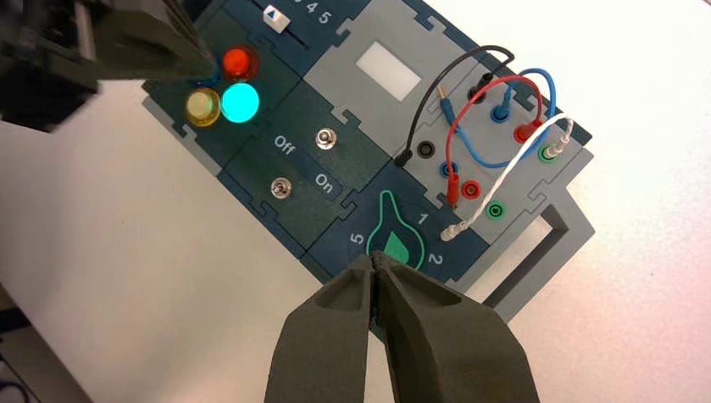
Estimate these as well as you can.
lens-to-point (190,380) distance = 39 cm
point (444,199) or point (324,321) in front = point (324,321)
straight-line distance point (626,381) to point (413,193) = 26 cm
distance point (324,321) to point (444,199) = 21 cm
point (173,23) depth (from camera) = 19 cm
